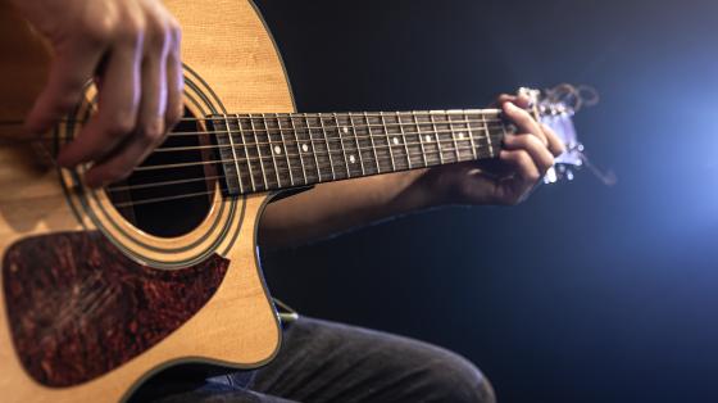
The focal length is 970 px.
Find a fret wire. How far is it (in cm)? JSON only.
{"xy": [246, 154], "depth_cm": 71.6}
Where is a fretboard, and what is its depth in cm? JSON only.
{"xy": [348, 145], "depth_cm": 79.9}
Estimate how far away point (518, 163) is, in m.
0.994
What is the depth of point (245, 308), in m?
0.690
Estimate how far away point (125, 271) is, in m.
0.632
